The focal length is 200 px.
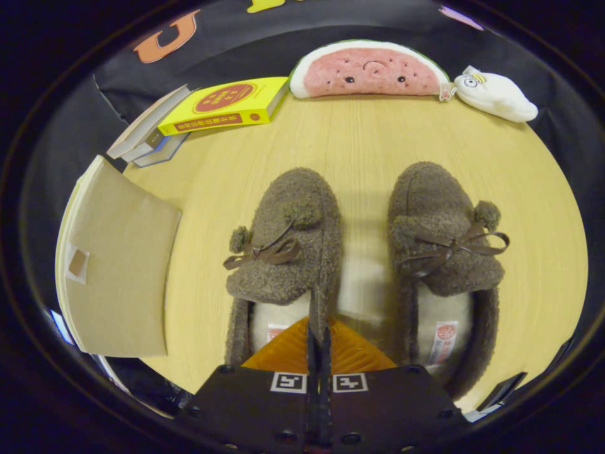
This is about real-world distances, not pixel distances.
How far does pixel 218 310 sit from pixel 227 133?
341 mm

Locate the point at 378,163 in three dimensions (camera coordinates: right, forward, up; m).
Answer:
(0.090, 0.224, 0.089)

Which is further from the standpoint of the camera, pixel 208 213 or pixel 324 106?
pixel 324 106

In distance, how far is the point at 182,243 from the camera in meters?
0.245

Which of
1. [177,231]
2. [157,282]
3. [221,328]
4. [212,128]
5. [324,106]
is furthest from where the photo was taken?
[212,128]

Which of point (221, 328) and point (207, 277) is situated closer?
point (221, 328)

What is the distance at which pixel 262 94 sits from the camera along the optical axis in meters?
0.306

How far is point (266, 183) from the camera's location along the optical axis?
0.249 meters

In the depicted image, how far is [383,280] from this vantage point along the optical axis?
16.7 centimetres

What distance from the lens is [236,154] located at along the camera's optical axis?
29.3 cm

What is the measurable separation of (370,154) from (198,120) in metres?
0.331

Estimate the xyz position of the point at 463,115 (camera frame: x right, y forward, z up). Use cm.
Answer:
(30.7, 24.0, 26.3)

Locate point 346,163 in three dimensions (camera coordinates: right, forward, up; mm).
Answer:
(52, 234, 89)

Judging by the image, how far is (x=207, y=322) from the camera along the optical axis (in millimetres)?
189

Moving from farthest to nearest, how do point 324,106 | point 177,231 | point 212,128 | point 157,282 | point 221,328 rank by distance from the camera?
point 212,128 → point 324,106 → point 177,231 → point 157,282 → point 221,328

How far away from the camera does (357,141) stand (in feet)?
0.814

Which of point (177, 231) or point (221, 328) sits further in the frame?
point (177, 231)

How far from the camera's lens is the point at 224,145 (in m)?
0.313

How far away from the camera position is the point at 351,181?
221mm

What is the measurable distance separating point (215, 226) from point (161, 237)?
8.7 centimetres

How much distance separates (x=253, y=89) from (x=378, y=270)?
440 mm

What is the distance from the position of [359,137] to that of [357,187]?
0.337 ft

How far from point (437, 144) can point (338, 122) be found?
155mm
